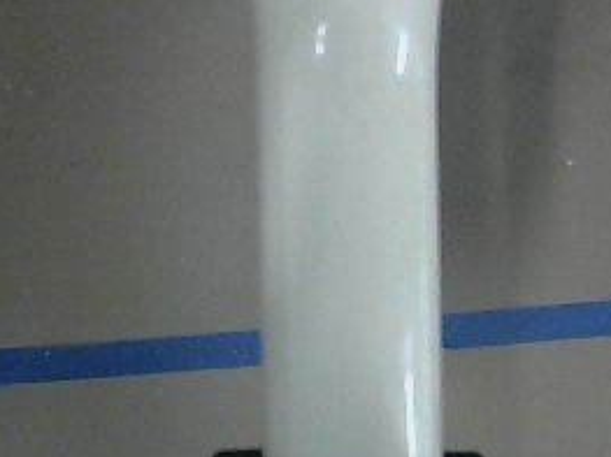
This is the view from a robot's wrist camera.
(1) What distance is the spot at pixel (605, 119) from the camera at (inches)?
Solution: 9.4 in
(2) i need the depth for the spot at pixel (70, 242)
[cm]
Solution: 23.9 cm
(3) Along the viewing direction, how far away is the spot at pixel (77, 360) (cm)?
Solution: 25.2 cm
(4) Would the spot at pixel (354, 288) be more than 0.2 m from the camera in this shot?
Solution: no
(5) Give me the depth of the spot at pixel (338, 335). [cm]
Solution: 13.6 cm
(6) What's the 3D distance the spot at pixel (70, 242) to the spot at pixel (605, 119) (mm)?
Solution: 120 mm
